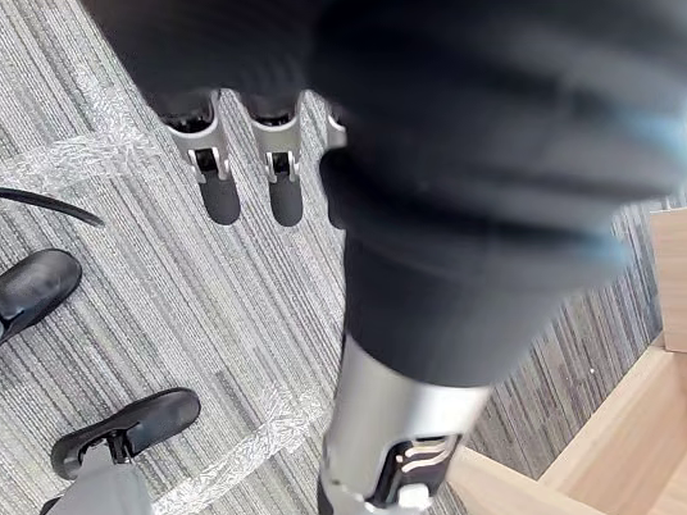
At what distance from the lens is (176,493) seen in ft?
1.796

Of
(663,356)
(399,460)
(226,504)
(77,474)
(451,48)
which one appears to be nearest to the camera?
(451,48)

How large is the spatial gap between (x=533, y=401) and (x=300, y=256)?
75.8cm

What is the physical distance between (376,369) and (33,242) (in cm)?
59.8

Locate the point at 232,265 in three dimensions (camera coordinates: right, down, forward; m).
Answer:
(-0.176, 0.014, 0.610)

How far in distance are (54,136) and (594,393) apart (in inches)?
56.43

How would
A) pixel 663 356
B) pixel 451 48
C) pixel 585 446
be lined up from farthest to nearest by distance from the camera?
1. pixel 663 356
2. pixel 585 446
3. pixel 451 48

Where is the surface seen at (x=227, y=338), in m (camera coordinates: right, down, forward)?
(-0.184, 0.129, 0.599)

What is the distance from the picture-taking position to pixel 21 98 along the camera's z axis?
0.501 m

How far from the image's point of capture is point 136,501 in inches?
15.44

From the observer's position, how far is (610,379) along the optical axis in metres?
1.223

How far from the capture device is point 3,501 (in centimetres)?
45.9

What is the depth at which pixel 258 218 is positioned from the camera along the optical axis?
2.082 ft

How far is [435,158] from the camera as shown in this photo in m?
0.048

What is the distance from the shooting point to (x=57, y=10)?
527 mm

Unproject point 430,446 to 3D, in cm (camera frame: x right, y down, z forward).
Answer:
(1.5, 3.3, 6.5)

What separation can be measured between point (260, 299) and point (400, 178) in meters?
0.599

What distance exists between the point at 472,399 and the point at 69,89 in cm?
65.4

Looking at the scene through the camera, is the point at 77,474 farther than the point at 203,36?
Yes

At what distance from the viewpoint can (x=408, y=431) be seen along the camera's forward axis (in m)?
0.064

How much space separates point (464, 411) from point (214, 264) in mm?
578

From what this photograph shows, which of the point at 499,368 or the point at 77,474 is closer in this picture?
the point at 499,368

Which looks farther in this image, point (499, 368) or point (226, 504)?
point (226, 504)
